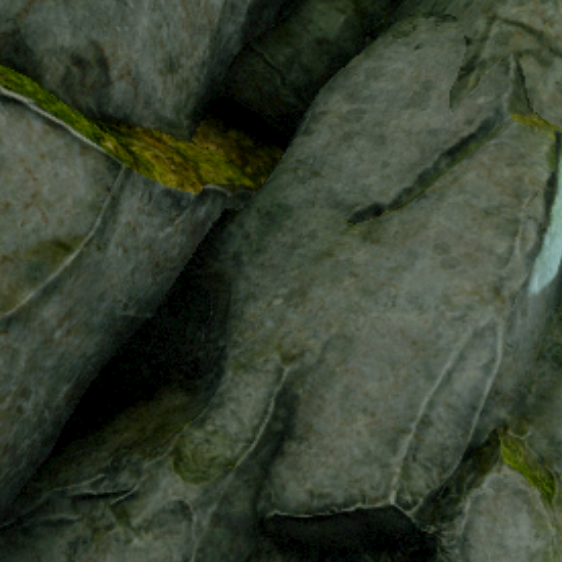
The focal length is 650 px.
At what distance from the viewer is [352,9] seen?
22.9 feet

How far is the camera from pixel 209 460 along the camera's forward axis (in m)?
4.04

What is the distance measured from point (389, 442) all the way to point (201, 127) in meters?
3.79

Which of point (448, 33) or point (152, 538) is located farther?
point (448, 33)

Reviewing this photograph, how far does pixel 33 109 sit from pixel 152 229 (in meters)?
1.17

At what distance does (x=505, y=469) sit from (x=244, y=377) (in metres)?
1.74

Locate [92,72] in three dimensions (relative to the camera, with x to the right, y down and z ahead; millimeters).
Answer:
(-1283, -1416, 4730)

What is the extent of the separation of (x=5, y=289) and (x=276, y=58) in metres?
4.08

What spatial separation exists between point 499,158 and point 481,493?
2351 mm

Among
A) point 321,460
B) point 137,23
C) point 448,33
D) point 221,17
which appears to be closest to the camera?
point 321,460

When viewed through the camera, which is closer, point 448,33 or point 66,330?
point 66,330

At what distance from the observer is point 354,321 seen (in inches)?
167

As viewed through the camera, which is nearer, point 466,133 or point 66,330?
point 66,330

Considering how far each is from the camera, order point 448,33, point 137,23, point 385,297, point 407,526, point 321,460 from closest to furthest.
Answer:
point 407,526 → point 321,460 → point 385,297 → point 137,23 → point 448,33

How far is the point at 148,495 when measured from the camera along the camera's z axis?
3981 millimetres

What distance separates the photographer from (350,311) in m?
4.30

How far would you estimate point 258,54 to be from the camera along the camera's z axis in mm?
6638

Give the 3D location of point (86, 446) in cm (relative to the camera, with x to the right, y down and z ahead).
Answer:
(-139, 121, 472)

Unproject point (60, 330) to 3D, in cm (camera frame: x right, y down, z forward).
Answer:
(-136, 32, 411)

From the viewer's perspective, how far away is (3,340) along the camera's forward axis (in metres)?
3.62

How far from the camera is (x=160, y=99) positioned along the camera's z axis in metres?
5.37

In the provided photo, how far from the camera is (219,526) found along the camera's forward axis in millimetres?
3882

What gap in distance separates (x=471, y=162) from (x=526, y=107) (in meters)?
0.77
